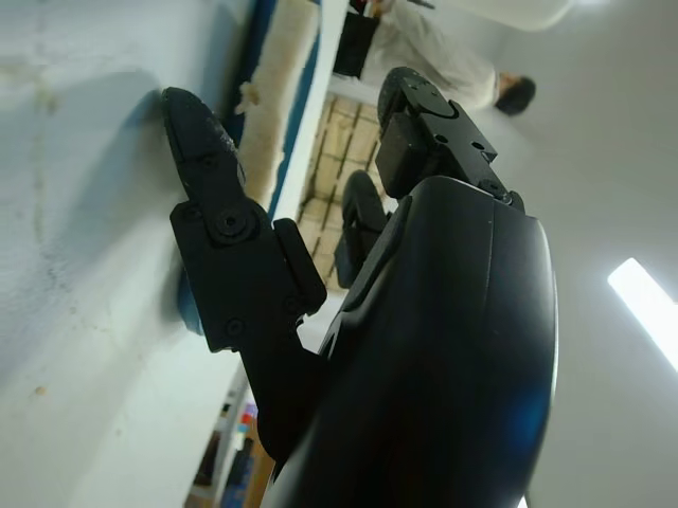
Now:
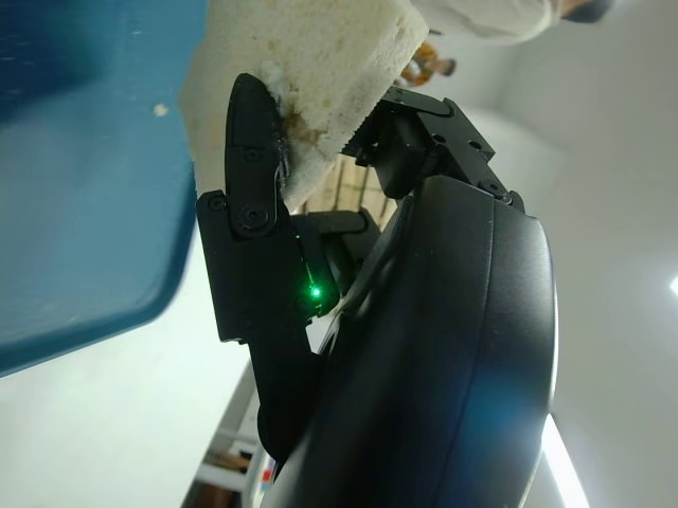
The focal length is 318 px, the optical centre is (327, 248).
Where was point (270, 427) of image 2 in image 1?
on the gripper
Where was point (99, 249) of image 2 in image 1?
hidden
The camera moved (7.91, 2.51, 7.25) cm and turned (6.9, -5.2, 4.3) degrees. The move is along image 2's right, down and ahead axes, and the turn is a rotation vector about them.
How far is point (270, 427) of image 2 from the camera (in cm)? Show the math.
Same point in image 1: it moves with the camera, so can't triangulate
Estimated depth ≈ 6.5 cm
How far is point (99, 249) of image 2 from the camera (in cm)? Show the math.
Same point in image 1: hidden, so can't triangulate
Estimated depth ≈ 18.0 cm
